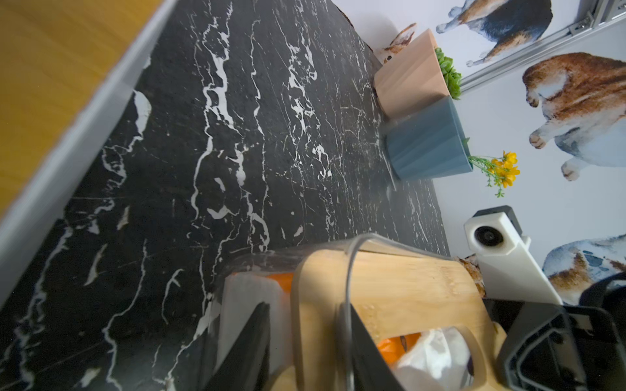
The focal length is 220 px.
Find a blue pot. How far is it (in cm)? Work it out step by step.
Location: (427, 148)
Endpoints: (416, 113), (435, 177)
Apparent span = sqrt((435 - 416)^2 + (177 - 113)^2) = 67 px
Real span ≈ 11.7 cm
Distance from the camera = focal length * real span / apparent span = 220 * 11.7 / 67 = 38.4 cm
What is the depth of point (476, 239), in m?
0.216
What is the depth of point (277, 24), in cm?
26.4
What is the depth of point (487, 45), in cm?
58.7
